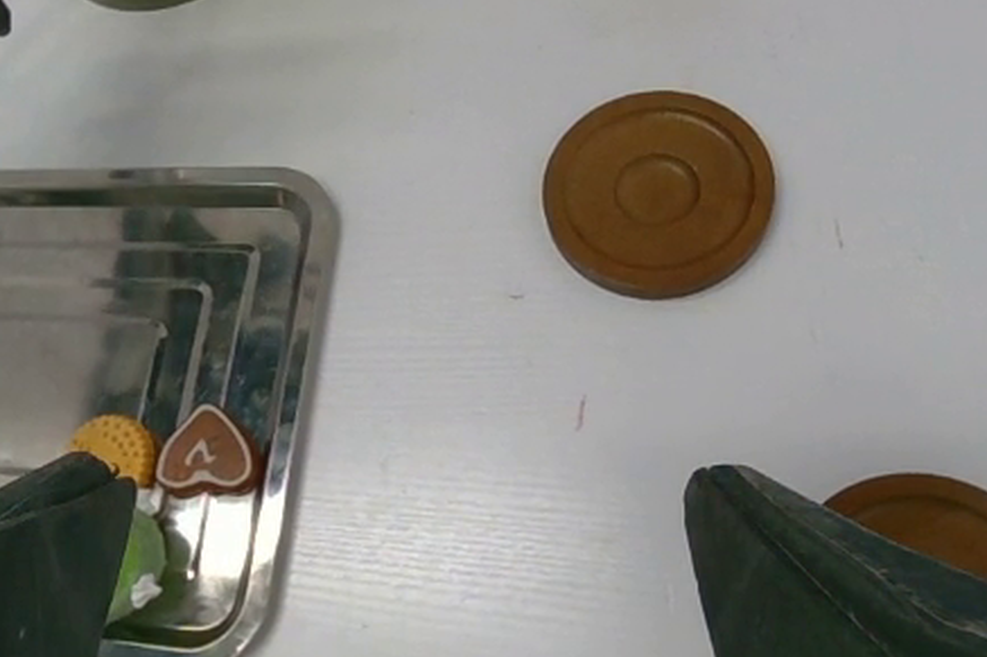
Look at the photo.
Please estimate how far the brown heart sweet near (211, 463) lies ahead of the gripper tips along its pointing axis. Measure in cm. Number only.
17.4

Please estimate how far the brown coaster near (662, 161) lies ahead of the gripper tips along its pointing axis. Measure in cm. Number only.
29.2

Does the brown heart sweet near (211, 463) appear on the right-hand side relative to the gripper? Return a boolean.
false

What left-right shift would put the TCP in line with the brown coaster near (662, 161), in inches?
4.7 right

